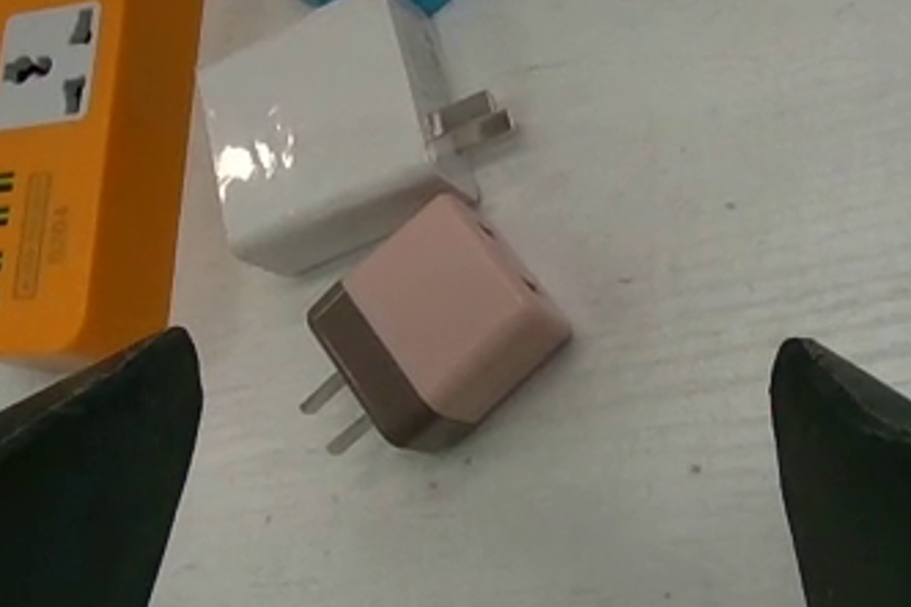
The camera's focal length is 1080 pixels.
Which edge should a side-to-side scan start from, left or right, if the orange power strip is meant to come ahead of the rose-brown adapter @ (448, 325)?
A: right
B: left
B

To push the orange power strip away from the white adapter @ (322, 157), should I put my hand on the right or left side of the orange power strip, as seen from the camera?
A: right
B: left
A

